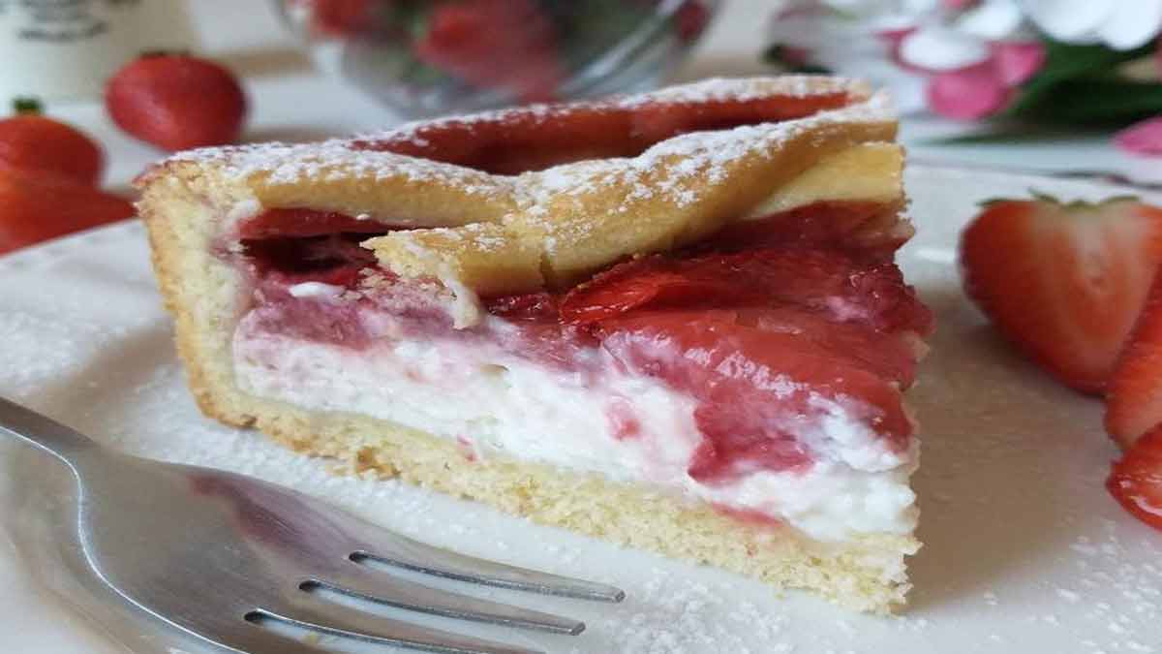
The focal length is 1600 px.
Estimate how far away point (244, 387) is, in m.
0.233
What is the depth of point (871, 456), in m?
0.191
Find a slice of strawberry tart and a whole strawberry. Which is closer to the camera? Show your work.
Slice of strawberry tart: pixel (580, 316), depth ≈ 20.6 cm
Whole strawberry: pixel (176, 102), depth ≈ 34.4 cm
Depths: 20.6 < 34.4
Closer to the camera: slice of strawberry tart
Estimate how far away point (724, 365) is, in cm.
19.5
